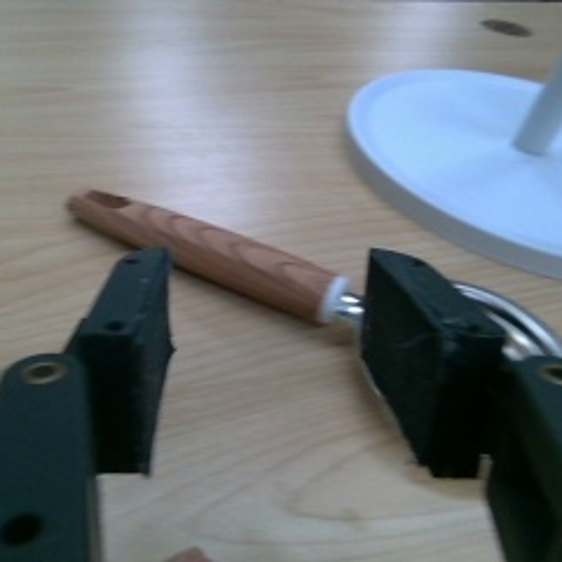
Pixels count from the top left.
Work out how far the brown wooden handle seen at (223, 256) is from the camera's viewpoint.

0.190 m

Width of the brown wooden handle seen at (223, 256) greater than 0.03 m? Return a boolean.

false

